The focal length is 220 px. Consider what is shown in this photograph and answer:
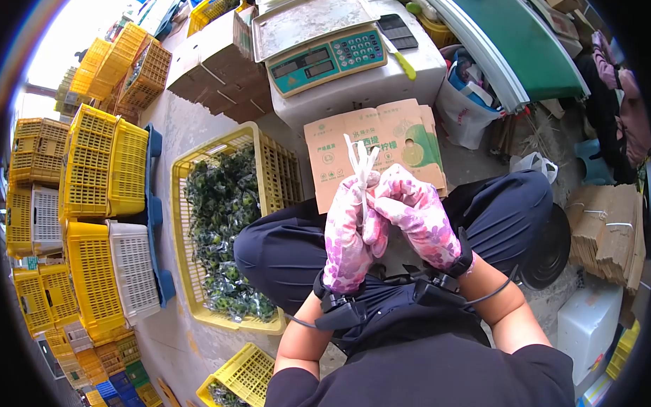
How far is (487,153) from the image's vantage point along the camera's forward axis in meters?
0.702

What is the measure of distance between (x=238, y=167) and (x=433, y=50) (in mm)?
772

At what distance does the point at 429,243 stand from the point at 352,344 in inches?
11.49

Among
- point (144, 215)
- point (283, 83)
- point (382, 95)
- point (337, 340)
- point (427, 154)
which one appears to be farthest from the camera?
point (144, 215)

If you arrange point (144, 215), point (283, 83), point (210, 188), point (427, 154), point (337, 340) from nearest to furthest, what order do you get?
1. point (337, 340)
2. point (427, 154)
3. point (283, 83)
4. point (210, 188)
5. point (144, 215)

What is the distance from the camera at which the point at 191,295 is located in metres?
0.651

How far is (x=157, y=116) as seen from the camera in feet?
4.253

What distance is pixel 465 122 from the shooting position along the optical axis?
583 mm

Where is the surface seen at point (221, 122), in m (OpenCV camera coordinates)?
(-0.569, -0.450, 1.041)

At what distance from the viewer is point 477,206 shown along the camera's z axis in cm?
39.3

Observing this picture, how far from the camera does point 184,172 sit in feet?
2.396

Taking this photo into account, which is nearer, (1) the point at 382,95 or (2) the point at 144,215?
(1) the point at 382,95

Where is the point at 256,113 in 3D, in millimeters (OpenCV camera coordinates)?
(-309, -405, 878)

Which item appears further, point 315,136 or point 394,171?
point 315,136

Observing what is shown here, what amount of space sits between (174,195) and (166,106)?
1.186 meters

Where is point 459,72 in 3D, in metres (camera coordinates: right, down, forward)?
(0.448, -0.448, 0.531)

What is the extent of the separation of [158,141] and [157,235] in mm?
686

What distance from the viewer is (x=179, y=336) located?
1.076 metres

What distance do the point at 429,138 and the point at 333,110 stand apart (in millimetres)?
303

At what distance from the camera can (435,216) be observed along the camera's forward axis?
21.6 centimetres

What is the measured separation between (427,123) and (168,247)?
1486 millimetres

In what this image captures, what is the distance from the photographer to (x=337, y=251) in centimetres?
23.8

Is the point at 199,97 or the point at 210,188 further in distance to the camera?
the point at 210,188
